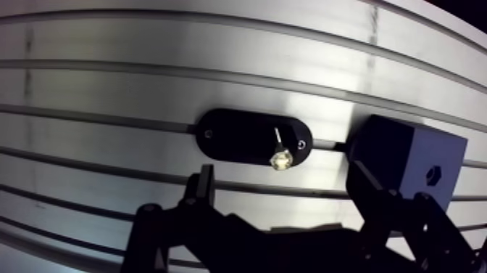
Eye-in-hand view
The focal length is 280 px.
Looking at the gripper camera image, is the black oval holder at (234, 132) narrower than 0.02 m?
no

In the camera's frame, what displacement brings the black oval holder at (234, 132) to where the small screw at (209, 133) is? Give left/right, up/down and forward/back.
left by 0.022 m, down by 0.001 m and forward by 0.004 m

